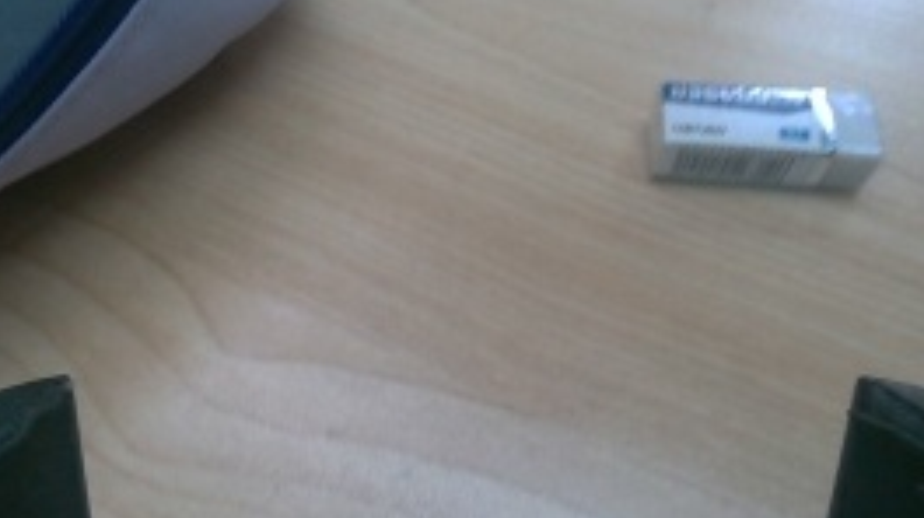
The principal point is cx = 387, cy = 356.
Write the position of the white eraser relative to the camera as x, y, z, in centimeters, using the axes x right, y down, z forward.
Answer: (7.7, -4.4, 15.2)
